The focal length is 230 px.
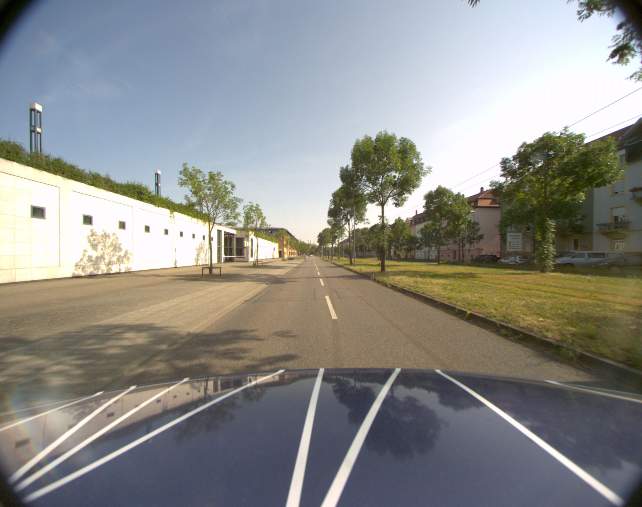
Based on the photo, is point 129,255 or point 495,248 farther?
point 495,248

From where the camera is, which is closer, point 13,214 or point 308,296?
point 308,296

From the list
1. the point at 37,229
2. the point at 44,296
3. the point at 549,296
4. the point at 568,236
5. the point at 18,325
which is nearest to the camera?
the point at 18,325

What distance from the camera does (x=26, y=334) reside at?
4634mm

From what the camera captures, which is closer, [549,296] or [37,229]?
[549,296]

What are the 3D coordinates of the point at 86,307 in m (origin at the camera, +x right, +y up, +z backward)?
(-7.28, -1.58, -6.95)

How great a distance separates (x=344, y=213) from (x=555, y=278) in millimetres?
17896

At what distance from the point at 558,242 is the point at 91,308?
1979 inches

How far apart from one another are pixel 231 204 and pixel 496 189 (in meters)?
19.4

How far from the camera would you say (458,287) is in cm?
969

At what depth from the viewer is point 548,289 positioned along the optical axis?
9.42 metres

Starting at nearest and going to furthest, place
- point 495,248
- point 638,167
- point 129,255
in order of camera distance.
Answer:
point 129,255
point 638,167
point 495,248

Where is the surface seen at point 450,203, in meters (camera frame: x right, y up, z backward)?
(15.13, 6.25, -26.59)

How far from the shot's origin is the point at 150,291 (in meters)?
9.78

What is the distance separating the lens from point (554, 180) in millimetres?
13680

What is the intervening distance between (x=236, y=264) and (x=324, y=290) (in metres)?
25.9

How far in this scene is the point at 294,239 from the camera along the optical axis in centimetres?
7654

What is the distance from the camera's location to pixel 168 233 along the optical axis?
20983 mm

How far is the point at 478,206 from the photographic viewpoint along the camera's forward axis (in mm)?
49294

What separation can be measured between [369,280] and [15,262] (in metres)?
17.2

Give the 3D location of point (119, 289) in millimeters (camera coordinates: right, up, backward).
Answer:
(-9048, -1510, -10063)

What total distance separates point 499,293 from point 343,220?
23.2m

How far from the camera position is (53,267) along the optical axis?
1166 centimetres
